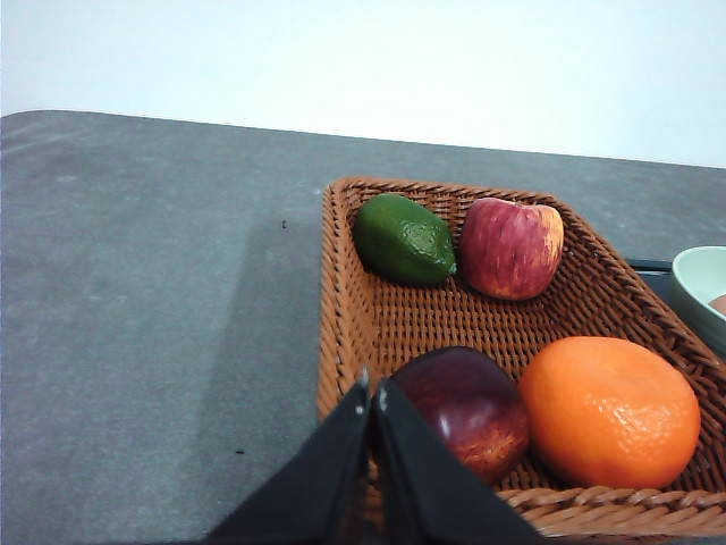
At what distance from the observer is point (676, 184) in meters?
0.703

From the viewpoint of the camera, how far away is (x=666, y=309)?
0.971 ft

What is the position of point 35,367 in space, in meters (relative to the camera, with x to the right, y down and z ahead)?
(-0.188, 0.053, 0.285)

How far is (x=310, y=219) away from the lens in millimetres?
481

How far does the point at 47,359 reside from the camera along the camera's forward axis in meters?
0.290

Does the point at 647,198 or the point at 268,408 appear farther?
the point at 647,198

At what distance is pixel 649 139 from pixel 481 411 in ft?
2.350

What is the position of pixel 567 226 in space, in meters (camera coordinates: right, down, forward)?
(0.144, -0.034, 0.392)

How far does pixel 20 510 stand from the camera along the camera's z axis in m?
0.215

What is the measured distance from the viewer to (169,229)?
43.2 cm

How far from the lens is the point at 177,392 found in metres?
0.282

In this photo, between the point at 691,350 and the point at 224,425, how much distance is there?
24.2 centimetres

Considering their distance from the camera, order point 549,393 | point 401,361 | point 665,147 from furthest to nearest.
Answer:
point 665,147 > point 401,361 > point 549,393

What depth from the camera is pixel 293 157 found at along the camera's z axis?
623 millimetres

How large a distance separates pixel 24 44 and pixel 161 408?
589mm

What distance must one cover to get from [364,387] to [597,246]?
0.285m

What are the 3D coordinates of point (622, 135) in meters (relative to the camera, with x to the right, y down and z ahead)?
(0.359, -0.200, 0.762)

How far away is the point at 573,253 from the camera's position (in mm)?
375

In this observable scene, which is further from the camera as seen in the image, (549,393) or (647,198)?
(647,198)

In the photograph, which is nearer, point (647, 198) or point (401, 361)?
point (401, 361)

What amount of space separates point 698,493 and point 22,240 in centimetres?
44.9

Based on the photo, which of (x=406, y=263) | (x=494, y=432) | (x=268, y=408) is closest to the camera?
(x=494, y=432)

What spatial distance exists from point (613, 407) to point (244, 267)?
278 mm
